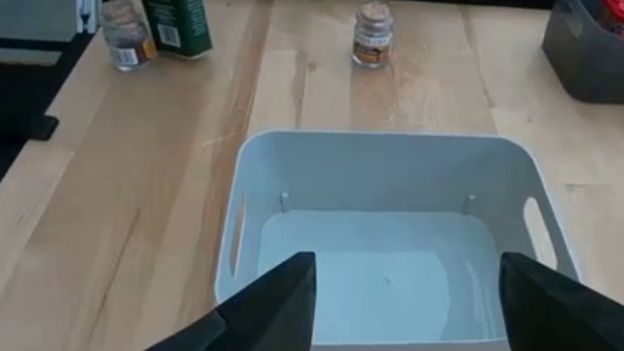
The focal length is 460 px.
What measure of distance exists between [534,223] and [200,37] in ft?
1.163

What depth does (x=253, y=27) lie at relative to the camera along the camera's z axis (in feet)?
1.790

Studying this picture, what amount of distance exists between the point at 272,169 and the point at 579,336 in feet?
0.895

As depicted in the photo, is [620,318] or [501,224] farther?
[501,224]

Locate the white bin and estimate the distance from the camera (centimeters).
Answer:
(376, 157), 32.5 centimeters

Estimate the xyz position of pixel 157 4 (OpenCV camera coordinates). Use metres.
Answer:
(-0.144, -0.161, 0.457)

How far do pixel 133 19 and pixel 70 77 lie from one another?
0.088m

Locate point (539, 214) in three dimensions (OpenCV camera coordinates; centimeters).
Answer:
(15.4, 2.7, 29.7)

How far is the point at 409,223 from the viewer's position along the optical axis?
0.356 meters

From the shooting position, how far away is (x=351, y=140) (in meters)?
0.315

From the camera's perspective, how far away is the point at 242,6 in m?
0.577

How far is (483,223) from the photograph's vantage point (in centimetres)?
35.2

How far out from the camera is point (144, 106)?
45.2cm

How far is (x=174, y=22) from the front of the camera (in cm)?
46.2

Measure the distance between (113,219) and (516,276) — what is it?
33.5 centimetres

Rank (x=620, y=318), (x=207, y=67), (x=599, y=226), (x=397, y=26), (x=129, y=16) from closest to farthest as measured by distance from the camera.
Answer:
(x=620, y=318), (x=599, y=226), (x=129, y=16), (x=207, y=67), (x=397, y=26)

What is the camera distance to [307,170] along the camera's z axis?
33.5 cm

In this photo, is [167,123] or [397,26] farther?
[397,26]
